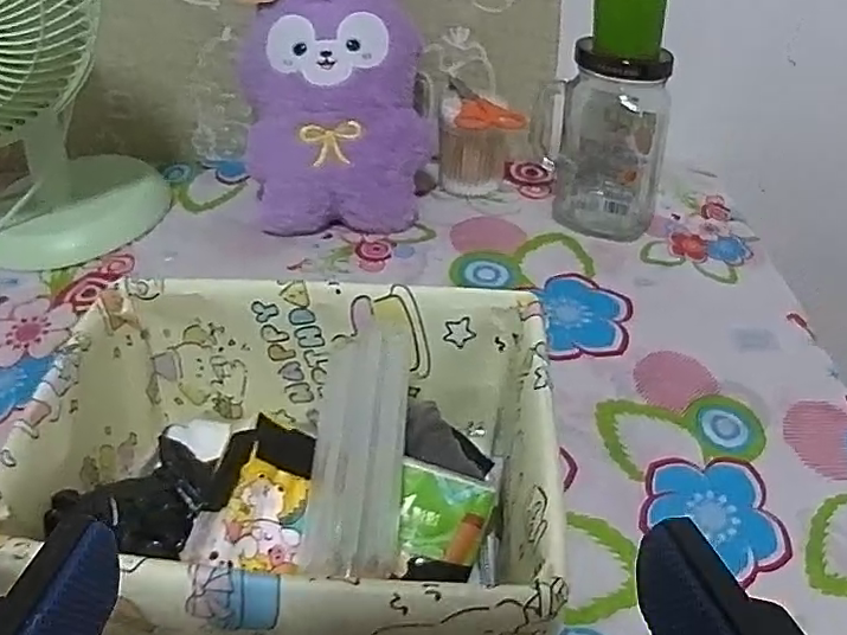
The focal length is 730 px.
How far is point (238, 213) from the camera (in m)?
0.57
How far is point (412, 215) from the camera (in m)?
0.54
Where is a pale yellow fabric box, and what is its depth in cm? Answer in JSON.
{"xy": [160, 353], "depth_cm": 33.8}
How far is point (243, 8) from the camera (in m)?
0.57
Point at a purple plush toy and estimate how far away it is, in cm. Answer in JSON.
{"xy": [338, 139], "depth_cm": 50.2}
